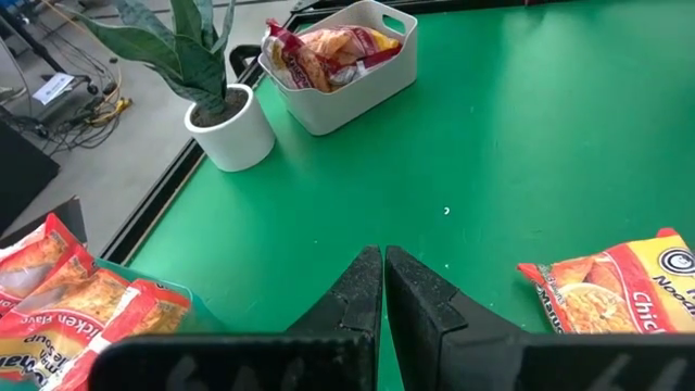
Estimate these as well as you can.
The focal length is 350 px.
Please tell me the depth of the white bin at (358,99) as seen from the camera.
46.5 centimetres
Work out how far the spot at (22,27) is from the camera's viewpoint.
263.0 centimetres
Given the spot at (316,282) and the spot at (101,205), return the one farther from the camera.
The spot at (101,205)
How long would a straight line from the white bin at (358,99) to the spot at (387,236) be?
20.3 centimetres
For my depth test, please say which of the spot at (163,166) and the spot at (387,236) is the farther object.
The spot at (163,166)
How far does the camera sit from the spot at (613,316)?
23.3 centimetres
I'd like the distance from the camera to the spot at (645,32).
45.0 centimetres
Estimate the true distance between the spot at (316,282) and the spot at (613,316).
23.6 centimetres
